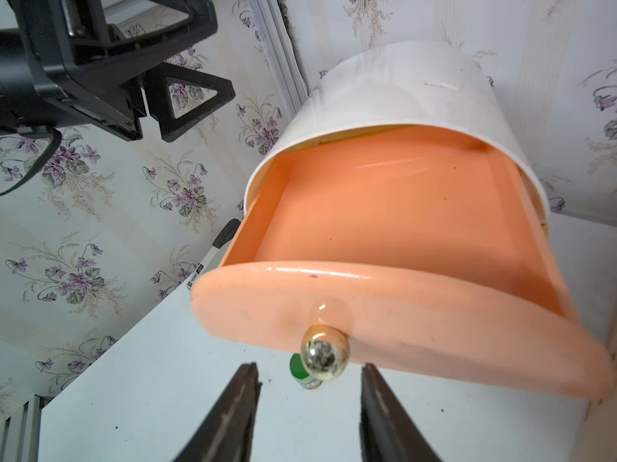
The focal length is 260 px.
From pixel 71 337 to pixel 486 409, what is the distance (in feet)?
2.10

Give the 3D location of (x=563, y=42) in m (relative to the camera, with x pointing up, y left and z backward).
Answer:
(0.203, -0.293, -0.305)

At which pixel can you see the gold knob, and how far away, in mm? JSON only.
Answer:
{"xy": [325, 356], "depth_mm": 115}

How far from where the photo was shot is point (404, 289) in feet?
0.30

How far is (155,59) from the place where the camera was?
0.474 feet

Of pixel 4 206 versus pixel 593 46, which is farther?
pixel 4 206

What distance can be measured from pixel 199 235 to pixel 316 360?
0.52m

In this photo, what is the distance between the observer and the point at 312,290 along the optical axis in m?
0.10

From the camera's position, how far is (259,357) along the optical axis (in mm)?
357

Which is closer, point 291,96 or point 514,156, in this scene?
point 514,156

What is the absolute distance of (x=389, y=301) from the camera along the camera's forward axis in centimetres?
9.4

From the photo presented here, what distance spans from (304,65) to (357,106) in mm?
473

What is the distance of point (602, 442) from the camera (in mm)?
164

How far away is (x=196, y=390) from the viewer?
355 millimetres

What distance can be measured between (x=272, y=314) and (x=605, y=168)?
463 millimetres

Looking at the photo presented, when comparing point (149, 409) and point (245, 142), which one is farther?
point (245, 142)

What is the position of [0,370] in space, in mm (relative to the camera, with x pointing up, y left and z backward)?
(-213, 504, -411)

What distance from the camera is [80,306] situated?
1.509 ft
